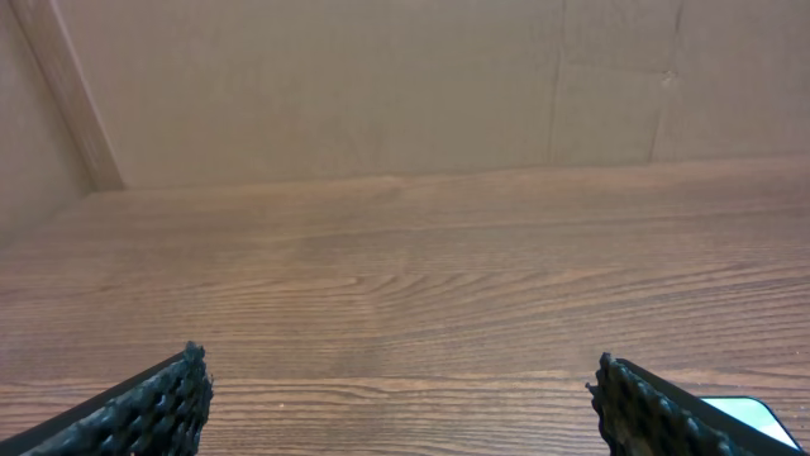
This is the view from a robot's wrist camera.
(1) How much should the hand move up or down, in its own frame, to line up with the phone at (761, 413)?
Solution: down: 3.5 in
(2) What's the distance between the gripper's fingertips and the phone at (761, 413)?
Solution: 7.8 in
